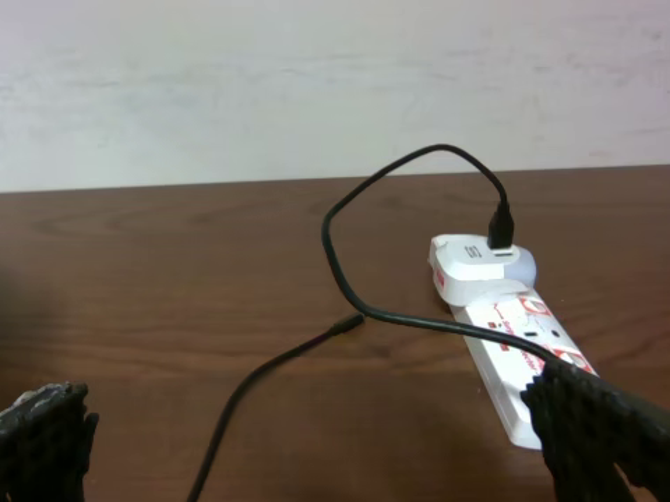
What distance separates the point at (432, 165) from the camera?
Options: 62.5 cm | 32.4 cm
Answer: 62.5 cm
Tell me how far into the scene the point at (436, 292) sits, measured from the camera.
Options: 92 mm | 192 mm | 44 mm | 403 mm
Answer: 403 mm
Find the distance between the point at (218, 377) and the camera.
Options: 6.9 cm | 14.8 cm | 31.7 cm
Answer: 31.7 cm
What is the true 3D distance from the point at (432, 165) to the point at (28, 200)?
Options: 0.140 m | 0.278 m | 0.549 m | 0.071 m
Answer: 0.549 m
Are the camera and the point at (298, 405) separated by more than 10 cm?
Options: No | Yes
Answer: Yes
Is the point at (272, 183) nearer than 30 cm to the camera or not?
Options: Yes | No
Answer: No
